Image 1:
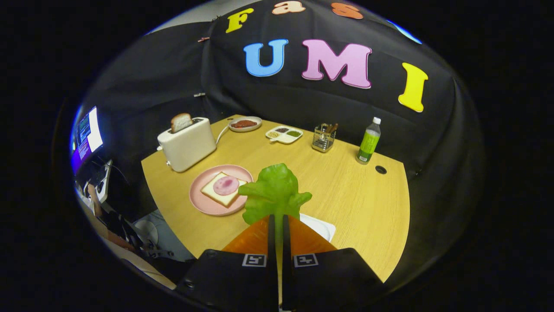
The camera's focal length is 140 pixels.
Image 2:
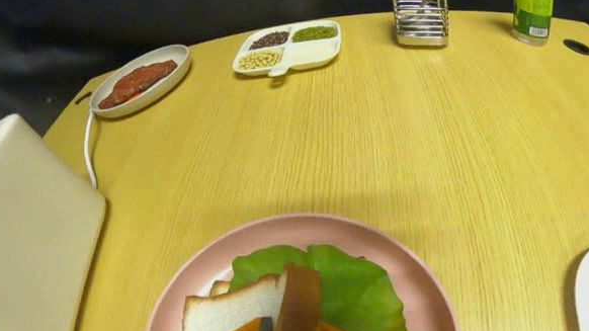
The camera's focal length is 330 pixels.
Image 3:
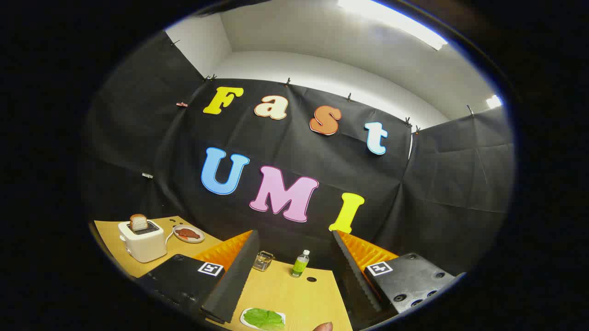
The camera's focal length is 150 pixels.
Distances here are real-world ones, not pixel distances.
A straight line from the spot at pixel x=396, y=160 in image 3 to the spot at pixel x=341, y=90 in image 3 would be 0.772 m long.
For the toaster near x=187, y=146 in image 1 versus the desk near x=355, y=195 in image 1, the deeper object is the toaster.
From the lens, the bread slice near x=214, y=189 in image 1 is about 0.365 m away.
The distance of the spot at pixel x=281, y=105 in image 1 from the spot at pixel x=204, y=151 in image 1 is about 0.533 m.
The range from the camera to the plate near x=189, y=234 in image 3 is 0.612 m.
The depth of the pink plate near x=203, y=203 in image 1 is 0.333 m.
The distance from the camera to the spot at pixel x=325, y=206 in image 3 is 0.828 m.
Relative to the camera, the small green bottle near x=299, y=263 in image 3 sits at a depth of 0.572 m.
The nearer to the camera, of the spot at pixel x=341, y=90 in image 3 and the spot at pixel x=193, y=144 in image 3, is the spot at pixel x=193, y=144 in image 3.
